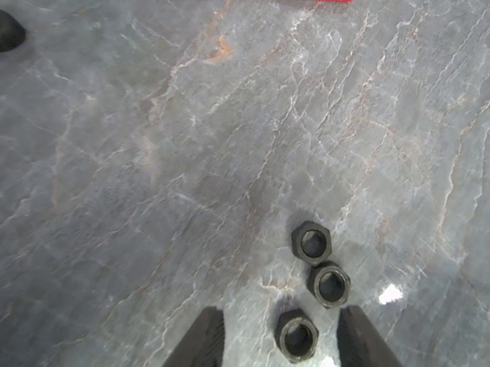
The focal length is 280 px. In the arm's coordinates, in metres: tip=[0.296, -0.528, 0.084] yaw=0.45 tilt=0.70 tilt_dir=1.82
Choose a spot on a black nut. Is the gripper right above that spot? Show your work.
Black nut: at (310, 236)
Going straight down, the gripper lands at: (258, 284)
Gap right in the image ≈ 0.031 m
Gap up in the image ≈ 0.025 m
Image right, in the arm's axes = (cos(yaw), sin(yaw)) = (cos(0.45), sin(0.45)) = (0.900, 0.435)
Image up, in the arm's axes = (-sin(yaw), cos(yaw)) = (-0.435, 0.900)
Move = gap right * image right + gap up * image up = 0.031 * (0.900, 0.435) + 0.025 * (-0.435, 0.900) = (0.017, 0.036) m
Target = tip + move = (0.296, -0.528) + (0.017, 0.036) = (0.313, -0.492) m
Length of the move = sqrt(0.017^2 + 0.036^2) = 0.040 m
Lined up (within 0.02 m)? 0.040 >= 0.02, so no
